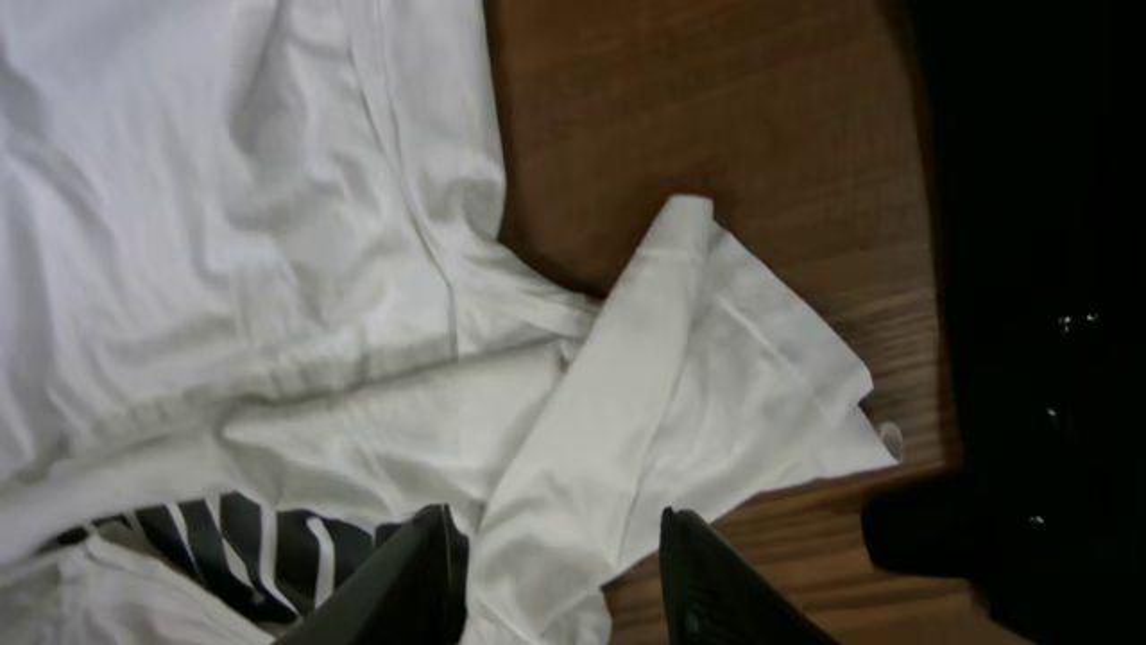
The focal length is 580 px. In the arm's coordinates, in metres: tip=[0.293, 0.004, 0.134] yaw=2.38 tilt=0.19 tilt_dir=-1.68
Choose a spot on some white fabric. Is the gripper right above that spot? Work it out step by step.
White fabric: at (289, 341)
Where the gripper would land: (608, 323)
Offset right in the image ≈ -0.142 m
Offset up in the image ≈ -0.021 m
Image right, in the arm's axes = (cos(yaw), sin(yaw)) = (cos(2.38), sin(2.38)) = (-0.724, 0.690)
Image up, in the arm's axes = (-sin(yaw), cos(yaw)) = (-0.690, -0.724)
Move = offset right * image right + offset up * image up = -0.142 * (-0.724, 0.690) + (-0.021) * (-0.690, -0.724) = (0.117, -0.083) m
Goal = tip + move = (0.293, 0.004) + (0.117, -0.083) = (0.410, -0.079) m
Length of the move = sqrt(0.117^2 + (-0.083)^2) = 0.143 m
Lined up (within 0.02 m)? 0.143 >= 0.02, so no
